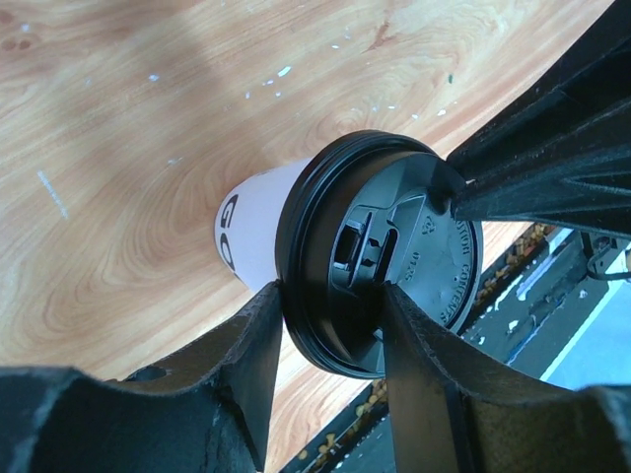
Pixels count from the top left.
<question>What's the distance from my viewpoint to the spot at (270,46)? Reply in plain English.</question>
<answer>The z-distance from the camera to the spot at (270,46) is 23.5 cm.</answer>
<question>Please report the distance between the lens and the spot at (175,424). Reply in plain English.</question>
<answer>The camera depth at the spot at (175,424) is 4.9 cm.</answer>
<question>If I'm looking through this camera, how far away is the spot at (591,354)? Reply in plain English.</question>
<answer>Measured from the camera, the spot at (591,354) is 46.5 cm away.</answer>
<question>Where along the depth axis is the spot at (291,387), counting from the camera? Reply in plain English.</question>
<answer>From the lens, the spot at (291,387) is about 27.1 cm away.</answer>
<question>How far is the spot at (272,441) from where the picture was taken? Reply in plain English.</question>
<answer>From the look of it, the spot at (272,441) is 27.0 cm from the camera.</answer>
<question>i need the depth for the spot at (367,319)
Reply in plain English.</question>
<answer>Measured from the camera, the spot at (367,319) is 13.9 cm away.</answer>
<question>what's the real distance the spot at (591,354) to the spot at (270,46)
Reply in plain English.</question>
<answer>The segment joining the spot at (591,354) and the spot at (270,46) has a length of 47.3 cm.</answer>
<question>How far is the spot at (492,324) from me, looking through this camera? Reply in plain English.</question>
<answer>The picture puts the spot at (492,324) at a depth of 37.0 cm.</answer>
